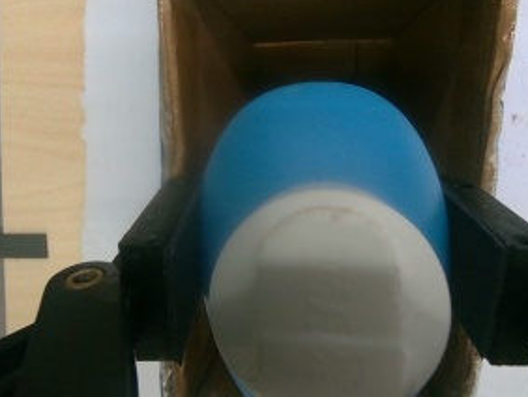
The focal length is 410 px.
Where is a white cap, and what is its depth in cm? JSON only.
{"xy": [328, 302], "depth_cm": 6.2}
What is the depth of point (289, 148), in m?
0.079
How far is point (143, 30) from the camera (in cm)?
29.2
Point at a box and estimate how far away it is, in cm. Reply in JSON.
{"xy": [390, 19], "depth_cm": 19.5}
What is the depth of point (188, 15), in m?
0.128
